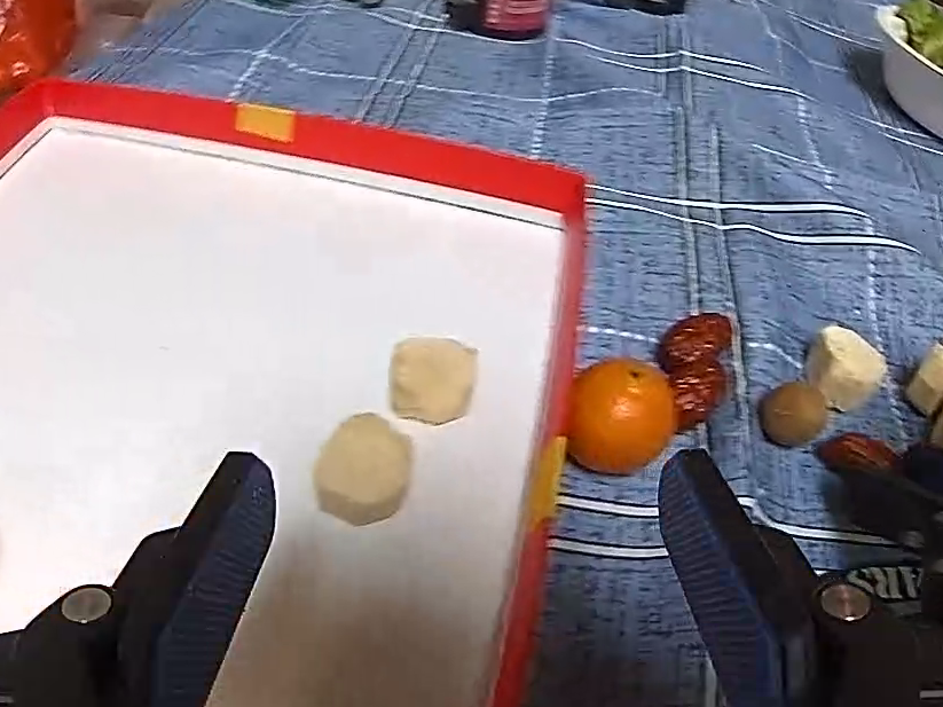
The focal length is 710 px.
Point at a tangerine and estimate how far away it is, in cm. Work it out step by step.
Position in the image: (623, 410)
Endpoints: (622, 359), (622, 473)
Apparent size = 473 - 359 = 114 px
True size ≈ 3.3 cm
Depth = focal length × true size / apparent size = 710 × 3.3 / 114 = 20.6 cm
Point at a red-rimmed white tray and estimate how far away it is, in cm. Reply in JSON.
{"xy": [152, 285], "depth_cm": 23.7}
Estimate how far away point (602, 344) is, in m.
0.24
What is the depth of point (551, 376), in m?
0.22
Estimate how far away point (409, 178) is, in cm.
28.4
